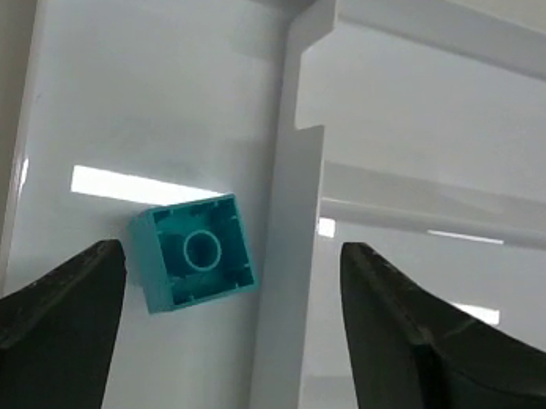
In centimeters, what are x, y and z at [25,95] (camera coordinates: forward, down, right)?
(19.0, -3.4, -7.7)

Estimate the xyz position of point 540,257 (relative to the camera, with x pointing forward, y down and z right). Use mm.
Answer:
(281, 24, 122)

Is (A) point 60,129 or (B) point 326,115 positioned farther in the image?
(B) point 326,115

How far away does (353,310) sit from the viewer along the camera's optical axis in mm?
137

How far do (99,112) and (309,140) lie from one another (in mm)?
71

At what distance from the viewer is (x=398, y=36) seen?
25.5 cm

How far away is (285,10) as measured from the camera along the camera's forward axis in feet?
0.770

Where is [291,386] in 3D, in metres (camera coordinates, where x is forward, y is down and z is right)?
(0.193, 0.056, 0.006)

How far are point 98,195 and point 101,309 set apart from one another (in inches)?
3.36

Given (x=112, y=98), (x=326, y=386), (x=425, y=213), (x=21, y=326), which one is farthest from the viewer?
(x=425, y=213)

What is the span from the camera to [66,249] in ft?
0.655

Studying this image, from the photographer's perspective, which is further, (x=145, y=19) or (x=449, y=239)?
(x=449, y=239)

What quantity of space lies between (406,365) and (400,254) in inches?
6.44

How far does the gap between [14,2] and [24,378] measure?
0.153 m

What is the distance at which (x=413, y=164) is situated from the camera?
0.256 m

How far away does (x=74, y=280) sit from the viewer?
0.113m

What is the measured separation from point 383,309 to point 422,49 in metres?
0.182

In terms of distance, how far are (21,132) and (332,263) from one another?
0.395 ft

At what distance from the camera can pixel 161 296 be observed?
0.189 meters

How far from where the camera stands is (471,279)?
265mm

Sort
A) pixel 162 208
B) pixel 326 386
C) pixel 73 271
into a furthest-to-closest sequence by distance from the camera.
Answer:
pixel 326 386, pixel 162 208, pixel 73 271

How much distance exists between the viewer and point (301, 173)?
206mm

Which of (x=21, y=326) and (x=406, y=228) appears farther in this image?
(x=406, y=228)
